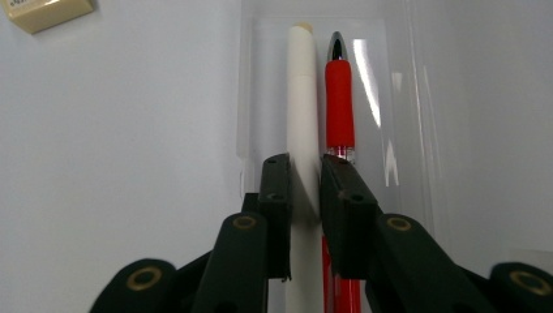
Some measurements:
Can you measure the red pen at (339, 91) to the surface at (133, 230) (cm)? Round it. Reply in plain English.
The red pen at (339, 91) and the surface at (133, 230) sit about 11 cm from each other.
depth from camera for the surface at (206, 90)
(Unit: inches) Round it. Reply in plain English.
Along the camera's viewing axis, the surface at (206, 90) is 5 in out.
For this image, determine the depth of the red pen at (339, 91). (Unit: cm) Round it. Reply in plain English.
The red pen at (339, 91) has a depth from the camera of 12 cm.
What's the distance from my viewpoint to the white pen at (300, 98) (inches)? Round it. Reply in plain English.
From where the picture was taken, the white pen at (300, 98) is about 4 in away.
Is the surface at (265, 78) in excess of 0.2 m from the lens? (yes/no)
No
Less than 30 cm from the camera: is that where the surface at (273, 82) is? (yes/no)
Yes
